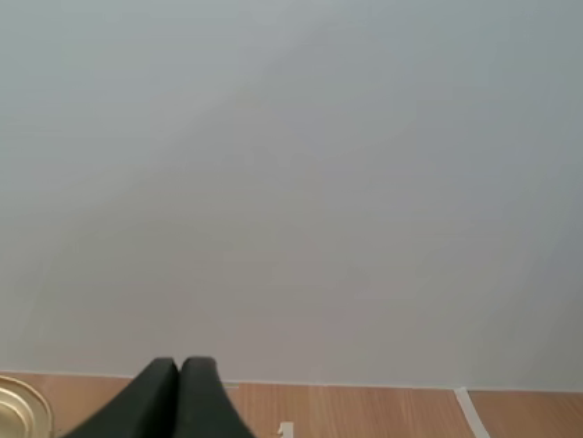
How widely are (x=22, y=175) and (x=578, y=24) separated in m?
0.465

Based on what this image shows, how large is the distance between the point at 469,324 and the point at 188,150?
0.297m

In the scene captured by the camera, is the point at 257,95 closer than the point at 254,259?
Yes

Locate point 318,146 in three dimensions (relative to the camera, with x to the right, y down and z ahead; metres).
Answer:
(0.021, -0.059, 0.453)

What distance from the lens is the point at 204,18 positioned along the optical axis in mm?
420

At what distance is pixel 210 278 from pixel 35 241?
16.7 centimetres

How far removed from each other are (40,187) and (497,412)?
45.4cm

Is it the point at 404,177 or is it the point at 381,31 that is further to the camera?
the point at 404,177

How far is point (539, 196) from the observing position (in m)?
0.467

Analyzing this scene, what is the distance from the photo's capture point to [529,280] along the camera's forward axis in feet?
1.610

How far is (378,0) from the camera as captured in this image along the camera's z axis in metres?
0.418

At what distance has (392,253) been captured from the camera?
1.585 feet

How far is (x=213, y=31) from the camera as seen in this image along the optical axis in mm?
424

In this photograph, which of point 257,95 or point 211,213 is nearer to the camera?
point 257,95

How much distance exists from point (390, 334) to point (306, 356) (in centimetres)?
8.2

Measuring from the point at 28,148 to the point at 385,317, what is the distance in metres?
0.353

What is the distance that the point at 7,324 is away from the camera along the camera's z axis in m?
0.510

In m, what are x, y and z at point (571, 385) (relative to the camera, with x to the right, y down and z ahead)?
(0.261, 0.157, 0.524)

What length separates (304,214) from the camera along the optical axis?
47.2 cm

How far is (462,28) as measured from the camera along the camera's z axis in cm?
42.4

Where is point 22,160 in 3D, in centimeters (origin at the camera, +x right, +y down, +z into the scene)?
(-23.6, -5.2, 45.7)
